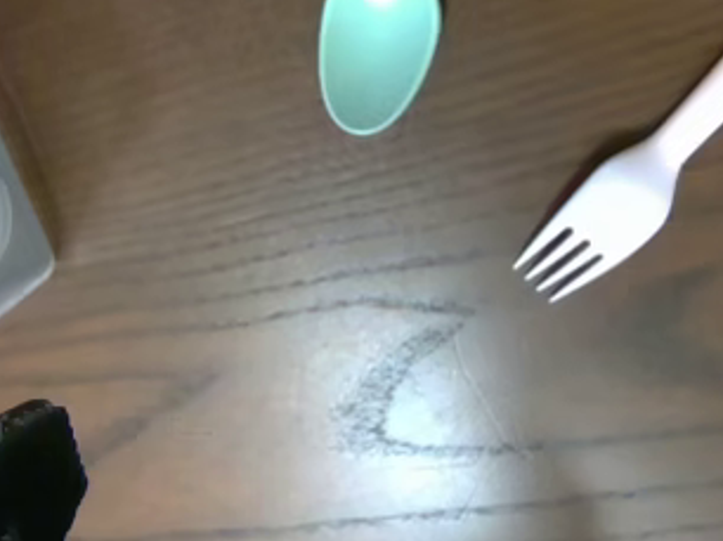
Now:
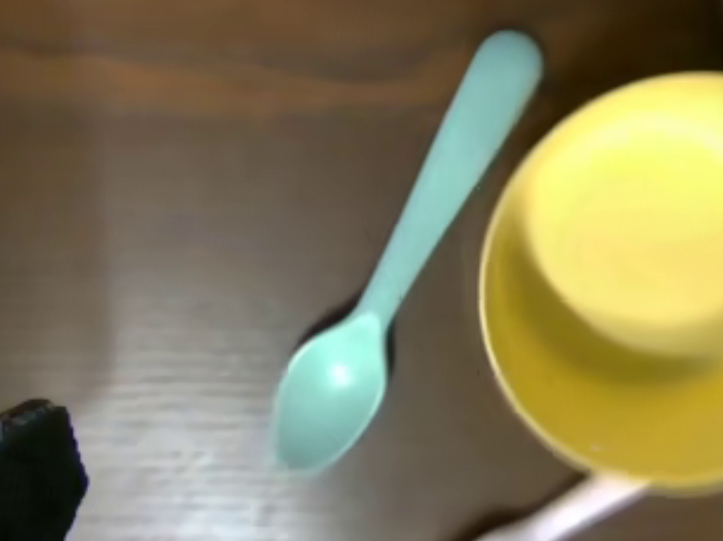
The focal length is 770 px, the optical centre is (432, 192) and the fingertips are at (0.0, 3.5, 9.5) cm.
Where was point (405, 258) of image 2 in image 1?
out of view
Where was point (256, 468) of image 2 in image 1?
[323, 158]
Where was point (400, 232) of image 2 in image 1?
out of view
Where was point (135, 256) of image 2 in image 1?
out of view
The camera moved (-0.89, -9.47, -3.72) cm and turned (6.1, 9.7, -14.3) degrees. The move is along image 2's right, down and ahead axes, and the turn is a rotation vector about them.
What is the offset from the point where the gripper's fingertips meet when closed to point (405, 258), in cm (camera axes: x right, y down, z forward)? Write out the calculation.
In image 1: out of view, so can't triangulate
Estimated depth ≈ 24.6 cm
Right of the camera = (x - centre x) · depth / focal length = (405 - 432) · 24.6 / 770 = -0.9 cm
Down from the camera = (y - centre y) · depth / focal length = (258 - 192) · 24.6 / 770 = 2.1 cm
Offset = (right, down, depth) - fingertips = (-0.9, 2.1, 24.6) - (0.0, 3.5, 9.5) = (-0.9, -1.4, 15.1) cm
Between the fingers? no
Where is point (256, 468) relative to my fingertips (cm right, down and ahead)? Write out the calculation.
In image 1: (323, 158)
Lens distortion: small
Without the rotation = (323, 158) rotated by (-6.1, -9.7, 14.3) degrees = (189, 196)
Parallax in y = 196 - 468 = -272 px
Pixels from centre = 196 - 192 = 4 px
Depth = (focal length · move down - pixels from centre · move ahead) / parallax = (770 · (-9.47) - 4 · (-3.72)) / (-272) = (-7291.9 - (-14.88)) / (-272) = -7277.02 / (-272) = 26.8 cm
Right of the camera = (x - centre x) · depth / focal length = (256 - 432) · 26.8 / 770 = -6.1 cm
Down from the camera = (y - centre y) · depth / focal length = (468 - 192) · 26.8 / 770 = 9.6 cm
Offset = (right, down, depth) - fingertips = (-6.1, 9.6, 26.8) - (0.0, 3.5, 9.5) = (-6.1, 6.1, 17.3) cm
Between the fingers? no
